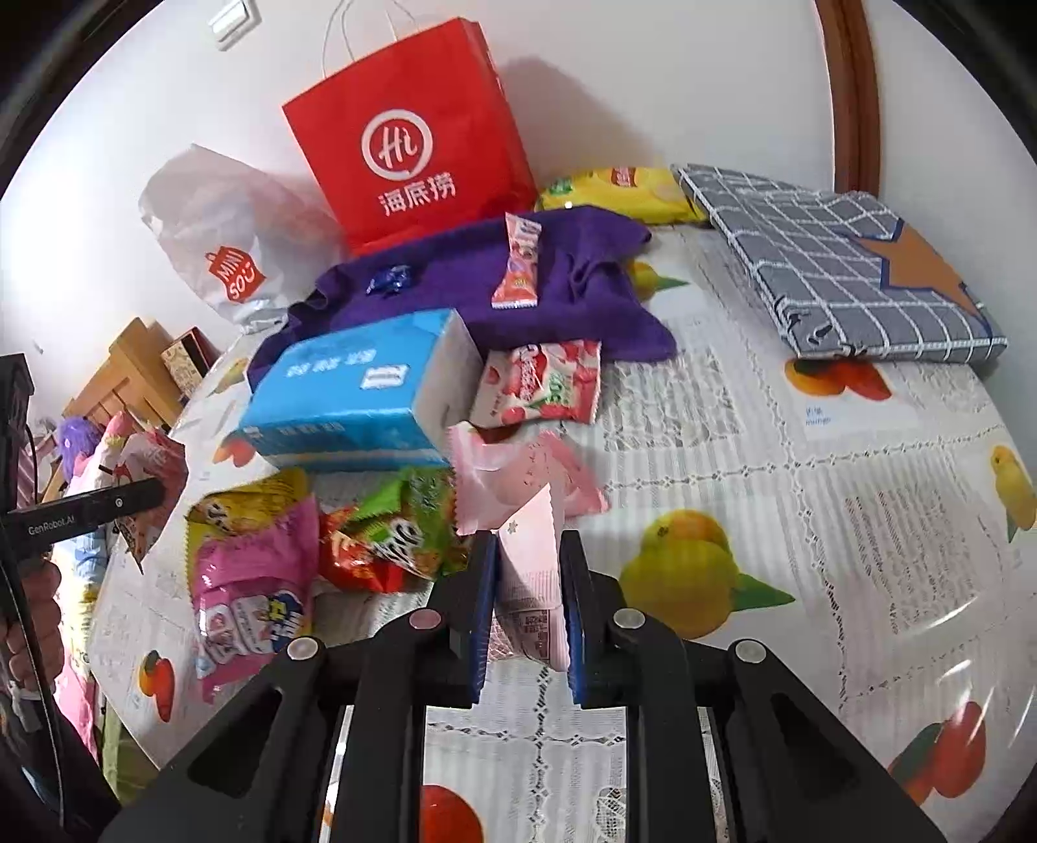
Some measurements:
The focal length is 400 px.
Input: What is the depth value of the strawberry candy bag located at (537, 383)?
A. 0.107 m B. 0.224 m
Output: B.
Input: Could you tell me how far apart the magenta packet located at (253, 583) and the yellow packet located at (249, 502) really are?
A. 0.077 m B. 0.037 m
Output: A.
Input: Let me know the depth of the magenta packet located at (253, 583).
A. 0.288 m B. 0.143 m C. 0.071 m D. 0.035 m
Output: B.
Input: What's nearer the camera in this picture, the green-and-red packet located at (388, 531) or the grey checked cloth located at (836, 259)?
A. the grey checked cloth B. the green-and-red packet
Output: B.
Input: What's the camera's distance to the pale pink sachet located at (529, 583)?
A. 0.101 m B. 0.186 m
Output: A.
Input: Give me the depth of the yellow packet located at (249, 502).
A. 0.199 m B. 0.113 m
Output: A.
